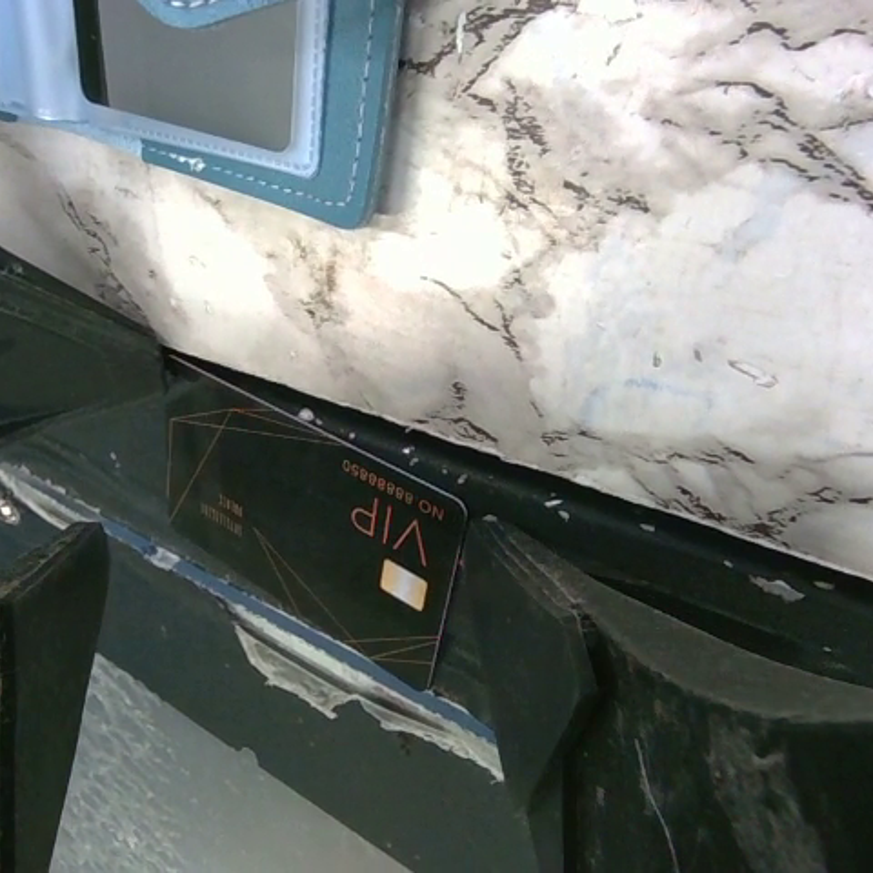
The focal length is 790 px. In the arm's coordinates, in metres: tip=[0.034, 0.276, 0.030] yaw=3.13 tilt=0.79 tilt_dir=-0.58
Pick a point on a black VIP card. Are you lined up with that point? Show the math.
Black VIP card: at (333, 528)
Where the gripper would land if lowered straight down: (362, 491)
Gap right in the picture ≈ -0.008 m
Gap up in the picture ≈ -0.012 m
Picture right, in the arm's axes = (cos(yaw), sin(yaw)) = (cos(3.13), sin(3.13)) = (-1.000, 0.012)
Picture up, in the arm's axes = (-sin(yaw), cos(yaw)) = (-0.012, -1.000)
Move = gap right · picture right + gap up · picture up = -0.008 · (-1.000, 0.012) + (-0.012) · (-0.012, -1.000) = (0.008, 0.012) m
New position = tip + move = (0.034, 0.276) + (0.008, 0.012) = (0.042, 0.288) m
Distance to move = √(0.008² + 0.012²) = 0.014 m
Lined up (within 0.02 m)? 0.014 < 0.02, so yes
